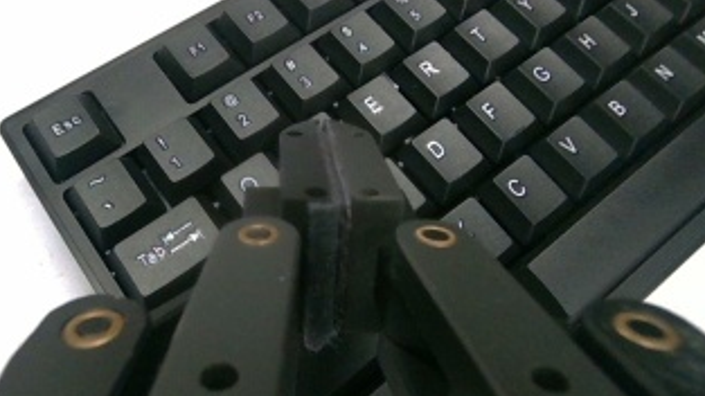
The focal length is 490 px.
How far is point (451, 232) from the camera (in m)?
0.078
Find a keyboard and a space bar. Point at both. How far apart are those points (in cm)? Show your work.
Keyboard: pixel (539, 66), depth: about 12.7 cm
Space bar: pixel (579, 268), depth: about 11.0 cm
Gap across the image: about 5.1 cm
Depth gap = 12.7 - 11.0 = 1.7 cm
Total distance = sqrt(gap across the image^2 + depth gap^2) = sqrt(5.1^2 + 1.7^2) = 5.4 cm
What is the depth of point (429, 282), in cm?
6.6
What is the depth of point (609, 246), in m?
0.112
